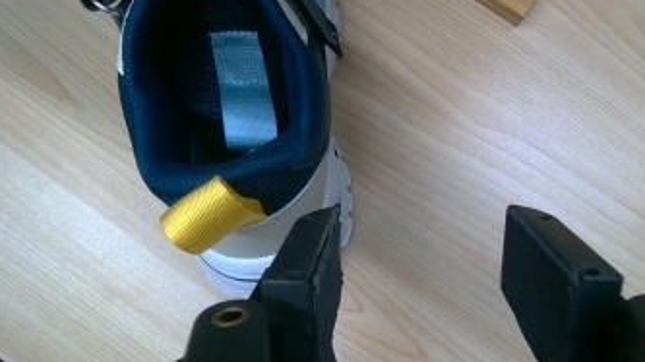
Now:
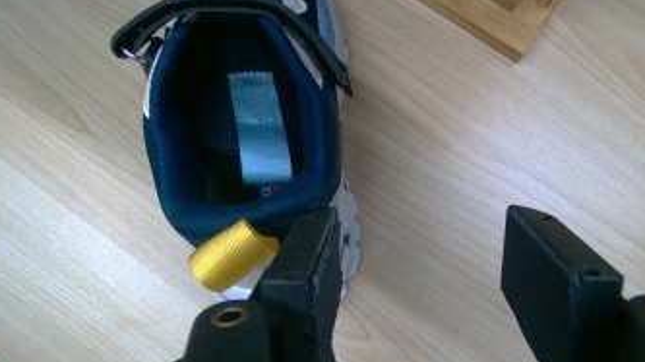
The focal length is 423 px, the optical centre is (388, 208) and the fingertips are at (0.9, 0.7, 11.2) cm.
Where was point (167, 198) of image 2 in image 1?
[144, 159]
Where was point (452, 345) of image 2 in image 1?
[447, 318]
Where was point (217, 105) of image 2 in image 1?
[199, 65]
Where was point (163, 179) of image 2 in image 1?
[140, 139]
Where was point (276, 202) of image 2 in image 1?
[255, 161]
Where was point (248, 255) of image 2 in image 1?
[224, 215]
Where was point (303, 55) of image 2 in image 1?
[286, 7]
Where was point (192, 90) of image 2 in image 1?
[172, 48]
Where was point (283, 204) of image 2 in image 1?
[263, 163]
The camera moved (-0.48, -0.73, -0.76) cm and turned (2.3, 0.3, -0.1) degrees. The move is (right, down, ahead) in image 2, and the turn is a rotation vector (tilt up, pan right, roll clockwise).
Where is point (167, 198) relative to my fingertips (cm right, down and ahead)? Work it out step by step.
In image 1: (144, 159)
Lens distortion: small
Corrected for the turn = (144, 159) rotated by (-2.3, -0.3, 0.1) degrees = (142, 176)
Parallax in x = 142 − 167 = -25 px
Pixels from centre = 142 − 388 = -246 px
Depth = (focal length × move right − pixels from centre × move ahead) ÷ parallax = (423 × (-0.48) − (-246) × (-0.76)) ÷ (-25) = (-203.04 − 186.96) ÷ (-25) = -390 ÷ (-25) = 15.6 cm
Right of the camera = (x − centre x) × depth ÷ focal length = (167 − 388) × 15.6 ÷ 423 = -8.2 cm
Down from the camera = (y − centre y) × depth ÷ focal length = (198 − 208) × 15.6 ÷ 423 = -0.4 cm
From the fingertips = (right, down, depth) − fingertips = (-8.2, -0.4, 15.6) − (0.9, 0.7, 11.2) = (-9.1, -1.1, 4.4) cm
If I closed now, would that point be between the fingertips? no
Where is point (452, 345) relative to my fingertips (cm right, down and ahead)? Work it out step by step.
In image 1: (447, 318)
Lens distortion: small
Corrected for the turn = (447, 318) rotated by (-2.3, -0.3, 0.1) degrees = (445, 336)
Parallax in y = 336 − 345 = -9 px, too small to triangulate
Depth by eye ≈ 22.7 cm
Right of the camera = (x − centre x) × depth ÷ focal length = (452 − 388) × 22.7 ÷ 423 = 3.4 cm
Down from the camera = (y − centre y) × depth ÷ focal length = (345 − 208) × 22.7 ÷ 423 = 7.4 cm
From the fingertips = (right, down, depth) − fingertips = (3.4, 7.4, 22.7) − (0.9, 0.7, 11.2) = (2.5, 6.7, 11.5) cm
If I closed now, would that point be between the fingertips? no
